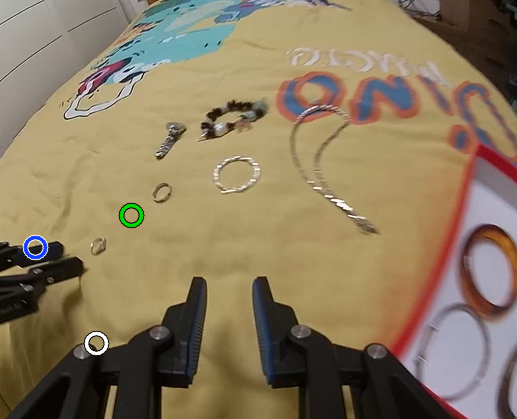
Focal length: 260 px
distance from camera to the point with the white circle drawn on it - 15.0 cm
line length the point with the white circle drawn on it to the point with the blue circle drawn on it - 11.5 cm
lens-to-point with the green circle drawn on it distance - 21.7 cm
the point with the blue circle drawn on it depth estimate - 17.2 cm
